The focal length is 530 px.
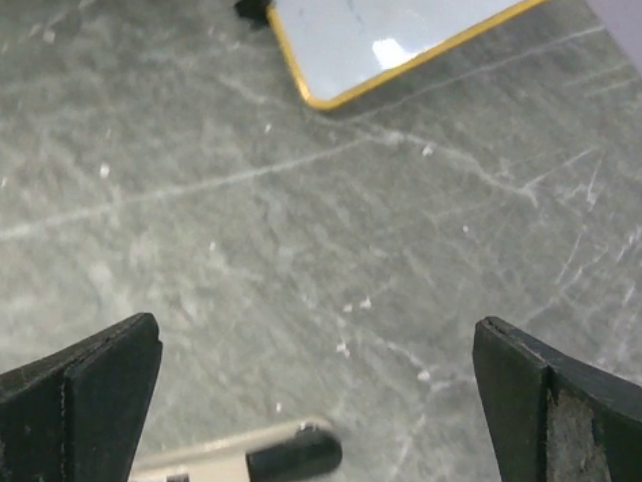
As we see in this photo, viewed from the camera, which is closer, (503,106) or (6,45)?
(6,45)

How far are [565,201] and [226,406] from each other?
0.358 metres

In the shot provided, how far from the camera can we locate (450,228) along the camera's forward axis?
0.466 meters

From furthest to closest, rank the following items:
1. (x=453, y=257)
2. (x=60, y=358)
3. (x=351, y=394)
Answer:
1. (x=453, y=257)
2. (x=351, y=394)
3. (x=60, y=358)

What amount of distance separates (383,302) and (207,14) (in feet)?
0.917

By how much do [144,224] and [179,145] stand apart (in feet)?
0.223

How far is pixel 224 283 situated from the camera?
16.29 inches

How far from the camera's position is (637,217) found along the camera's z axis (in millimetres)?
516

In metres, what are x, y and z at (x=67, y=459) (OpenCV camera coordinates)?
(-0.046, 0.040, 0.096)

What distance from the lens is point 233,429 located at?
1.299ft

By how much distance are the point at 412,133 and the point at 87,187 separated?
0.888 ft

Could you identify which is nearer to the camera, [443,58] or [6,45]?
[6,45]

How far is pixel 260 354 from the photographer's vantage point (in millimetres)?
411

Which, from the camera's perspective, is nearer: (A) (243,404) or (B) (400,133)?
(A) (243,404)

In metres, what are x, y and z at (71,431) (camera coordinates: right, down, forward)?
(-0.046, 0.035, 0.097)

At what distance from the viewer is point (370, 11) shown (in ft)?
1.337

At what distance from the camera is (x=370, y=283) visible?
1.447ft

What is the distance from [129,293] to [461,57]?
0.359 meters

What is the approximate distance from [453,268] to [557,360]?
0.363 metres

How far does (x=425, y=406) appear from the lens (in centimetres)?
43.4

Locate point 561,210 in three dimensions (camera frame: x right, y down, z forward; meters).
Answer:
(0.227, -0.029, 0.496)

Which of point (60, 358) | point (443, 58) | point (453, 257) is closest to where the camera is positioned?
point (60, 358)

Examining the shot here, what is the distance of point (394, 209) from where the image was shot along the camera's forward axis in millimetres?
457
